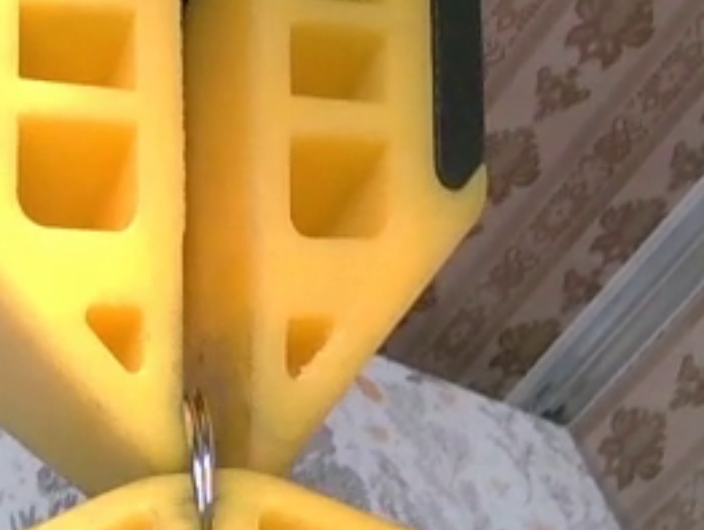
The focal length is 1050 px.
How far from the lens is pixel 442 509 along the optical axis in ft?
2.34

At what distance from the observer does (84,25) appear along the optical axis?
9.2 centimetres

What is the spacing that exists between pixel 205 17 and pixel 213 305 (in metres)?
0.03

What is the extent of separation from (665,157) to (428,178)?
796 mm

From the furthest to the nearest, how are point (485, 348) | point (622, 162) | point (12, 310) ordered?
point (485, 348) → point (622, 162) → point (12, 310)

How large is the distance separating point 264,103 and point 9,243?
0.03 metres

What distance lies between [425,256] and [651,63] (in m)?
0.75

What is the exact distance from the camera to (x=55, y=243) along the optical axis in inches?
3.42

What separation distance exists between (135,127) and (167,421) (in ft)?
0.08

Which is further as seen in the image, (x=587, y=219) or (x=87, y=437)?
(x=587, y=219)

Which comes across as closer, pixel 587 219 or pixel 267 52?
pixel 267 52

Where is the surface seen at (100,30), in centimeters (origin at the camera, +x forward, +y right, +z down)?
(9.3, -2.3, -2.1)

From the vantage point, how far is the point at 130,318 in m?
0.09

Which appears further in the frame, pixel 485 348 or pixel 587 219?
pixel 485 348

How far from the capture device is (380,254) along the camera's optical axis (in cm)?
10.1

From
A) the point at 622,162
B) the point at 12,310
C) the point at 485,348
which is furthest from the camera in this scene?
the point at 485,348

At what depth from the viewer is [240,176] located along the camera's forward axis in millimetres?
99

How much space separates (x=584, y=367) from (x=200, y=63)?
876 mm

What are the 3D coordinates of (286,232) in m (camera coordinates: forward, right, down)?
(0.097, -0.006, -0.003)

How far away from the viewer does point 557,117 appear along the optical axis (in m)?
0.82

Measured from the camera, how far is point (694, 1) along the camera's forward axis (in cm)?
78.1

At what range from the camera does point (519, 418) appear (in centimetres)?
87.8

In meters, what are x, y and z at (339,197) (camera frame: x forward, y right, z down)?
(0.107, -0.001, -0.007)
